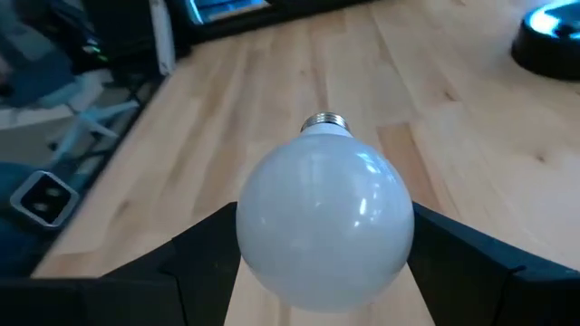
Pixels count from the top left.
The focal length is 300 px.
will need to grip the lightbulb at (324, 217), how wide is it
That'd be about 53 mm.

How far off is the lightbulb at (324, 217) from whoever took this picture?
It's 80 mm away.

